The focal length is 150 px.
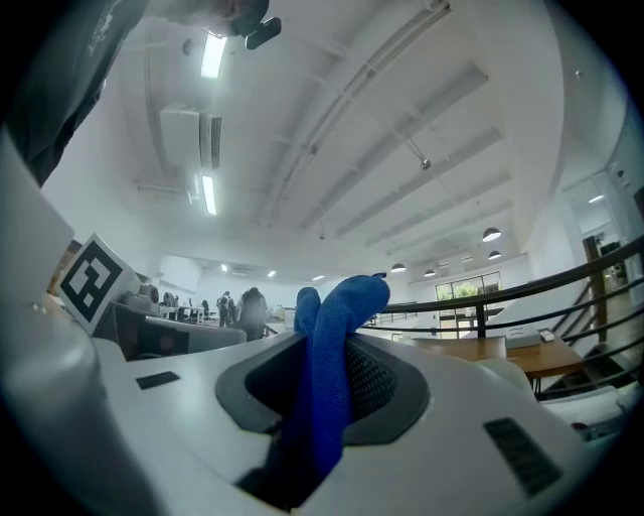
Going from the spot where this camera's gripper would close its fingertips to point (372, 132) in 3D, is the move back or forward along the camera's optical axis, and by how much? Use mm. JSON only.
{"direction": "forward", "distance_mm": 1952}

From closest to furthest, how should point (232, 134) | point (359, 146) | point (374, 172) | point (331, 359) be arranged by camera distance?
point (331, 359)
point (232, 134)
point (359, 146)
point (374, 172)

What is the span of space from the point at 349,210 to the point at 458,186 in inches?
116.10

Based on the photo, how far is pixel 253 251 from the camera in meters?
3.954

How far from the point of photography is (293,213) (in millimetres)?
3973

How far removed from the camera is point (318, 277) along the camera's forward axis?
15.510 ft

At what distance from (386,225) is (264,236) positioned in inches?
151.23

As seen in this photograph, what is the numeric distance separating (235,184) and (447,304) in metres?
3.801

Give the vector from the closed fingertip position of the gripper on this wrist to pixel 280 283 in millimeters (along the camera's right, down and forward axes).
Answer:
(-1291, 765, 4350)

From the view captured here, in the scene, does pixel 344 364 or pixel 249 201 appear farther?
pixel 249 201

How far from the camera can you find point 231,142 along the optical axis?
1920 millimetres

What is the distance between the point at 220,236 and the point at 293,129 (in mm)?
3143

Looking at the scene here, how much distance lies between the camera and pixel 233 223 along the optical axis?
3780mm

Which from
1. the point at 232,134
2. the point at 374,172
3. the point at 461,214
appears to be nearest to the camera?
the point at 232,134

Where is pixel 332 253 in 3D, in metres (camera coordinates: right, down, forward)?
(0.301, -0.100, 4.965)

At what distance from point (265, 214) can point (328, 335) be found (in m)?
4.082

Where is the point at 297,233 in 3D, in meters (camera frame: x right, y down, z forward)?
(-0.799, -0.713, 4.612)

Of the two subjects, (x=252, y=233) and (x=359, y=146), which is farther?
(x=252, y=233)

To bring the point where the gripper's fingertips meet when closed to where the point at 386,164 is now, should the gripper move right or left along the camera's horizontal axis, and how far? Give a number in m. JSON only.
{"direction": "right", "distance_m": 1.303}

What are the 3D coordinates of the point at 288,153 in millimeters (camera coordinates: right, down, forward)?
(-594, -1742, 2268)

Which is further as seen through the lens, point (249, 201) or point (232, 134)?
point (249, 201)

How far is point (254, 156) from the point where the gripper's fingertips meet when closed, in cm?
306.8

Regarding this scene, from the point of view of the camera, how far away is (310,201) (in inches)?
142.43

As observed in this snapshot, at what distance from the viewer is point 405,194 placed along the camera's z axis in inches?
131.27

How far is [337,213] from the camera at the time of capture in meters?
4.201

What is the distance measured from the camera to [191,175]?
216.8 cm

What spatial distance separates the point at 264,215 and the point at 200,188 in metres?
1.751
